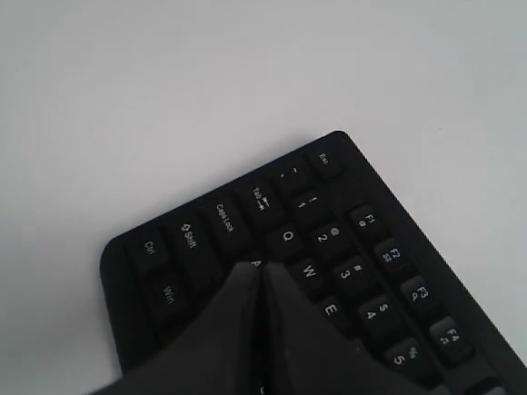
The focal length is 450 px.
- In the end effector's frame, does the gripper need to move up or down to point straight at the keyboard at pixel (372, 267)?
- down
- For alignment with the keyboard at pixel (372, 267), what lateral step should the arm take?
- right: 0.051 metres
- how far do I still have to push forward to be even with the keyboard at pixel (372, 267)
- approximately 0.071 metres
